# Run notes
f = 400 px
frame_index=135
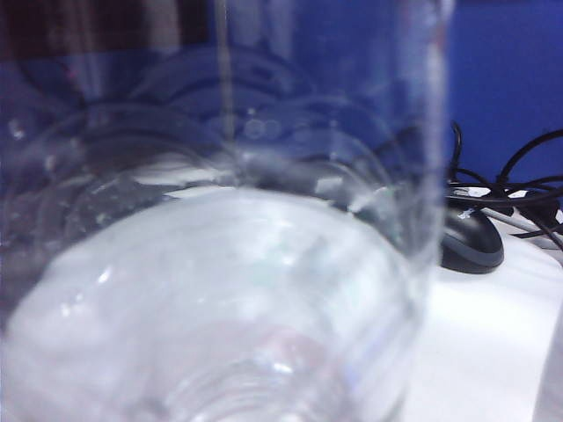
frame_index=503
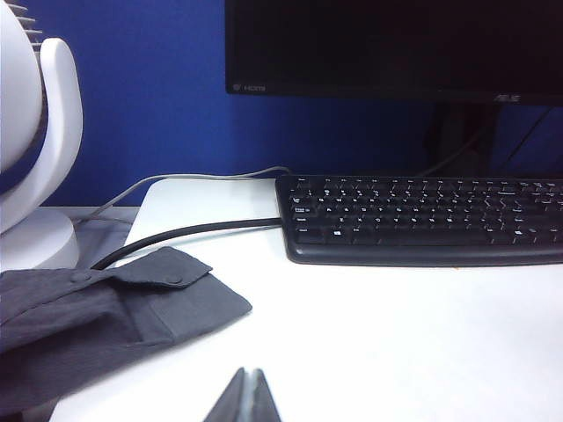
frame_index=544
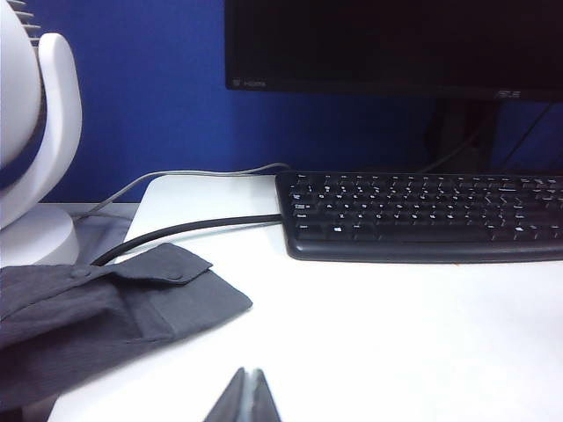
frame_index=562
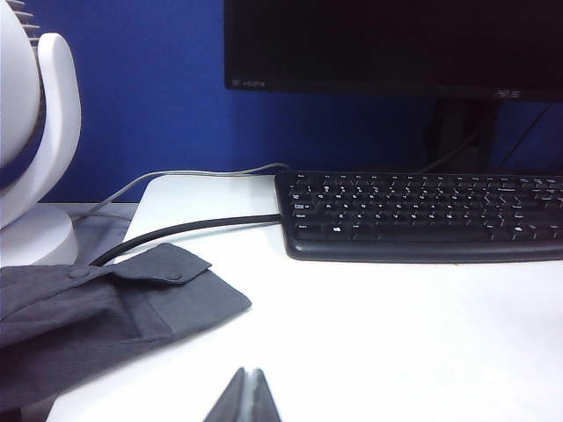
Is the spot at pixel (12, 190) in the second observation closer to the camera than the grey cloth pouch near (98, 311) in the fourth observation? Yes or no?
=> no
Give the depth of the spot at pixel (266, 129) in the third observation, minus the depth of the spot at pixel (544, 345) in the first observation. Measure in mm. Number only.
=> 341
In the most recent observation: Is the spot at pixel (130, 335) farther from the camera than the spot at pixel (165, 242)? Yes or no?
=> no
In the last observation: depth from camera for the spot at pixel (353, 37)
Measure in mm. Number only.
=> 395
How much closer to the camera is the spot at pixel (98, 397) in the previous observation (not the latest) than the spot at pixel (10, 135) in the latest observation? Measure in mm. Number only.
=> 94
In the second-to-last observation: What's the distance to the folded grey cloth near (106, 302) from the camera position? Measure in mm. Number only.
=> 236
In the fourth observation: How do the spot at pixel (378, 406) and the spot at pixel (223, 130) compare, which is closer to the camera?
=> spot at pixel (378, 406)
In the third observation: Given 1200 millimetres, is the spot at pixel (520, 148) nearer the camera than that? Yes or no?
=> yes
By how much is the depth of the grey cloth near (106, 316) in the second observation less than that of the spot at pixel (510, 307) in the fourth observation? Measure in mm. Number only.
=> 89
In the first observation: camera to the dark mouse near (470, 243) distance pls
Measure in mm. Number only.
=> 263
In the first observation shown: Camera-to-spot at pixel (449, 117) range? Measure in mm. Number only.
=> 473
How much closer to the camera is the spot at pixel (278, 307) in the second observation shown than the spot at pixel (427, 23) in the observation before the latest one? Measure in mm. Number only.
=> 91
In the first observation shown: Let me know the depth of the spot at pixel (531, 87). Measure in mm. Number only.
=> 415
